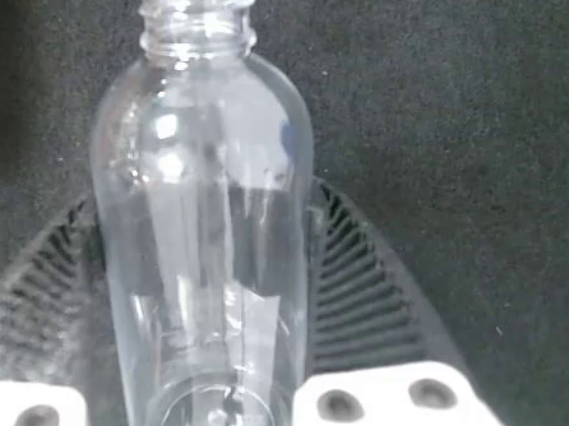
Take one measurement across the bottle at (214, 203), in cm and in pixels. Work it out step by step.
True span ≈ 4.2 cm
Edges: (97, 203), (305, 203)
Span in the image = 305 - 97 = 208 px
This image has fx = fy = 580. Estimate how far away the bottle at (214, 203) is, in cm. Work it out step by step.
Depth = focal length · true span / span in the image = 580 · 4.2 / 208 = 11.7 cm
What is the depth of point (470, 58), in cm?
17.3
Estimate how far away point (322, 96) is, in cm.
17.0
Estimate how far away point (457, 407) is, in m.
0.075
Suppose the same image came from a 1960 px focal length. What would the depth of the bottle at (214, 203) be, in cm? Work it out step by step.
Depth = focal length · true span / span in the image = 1960 · 4.2 / 208 = 39.6 cm
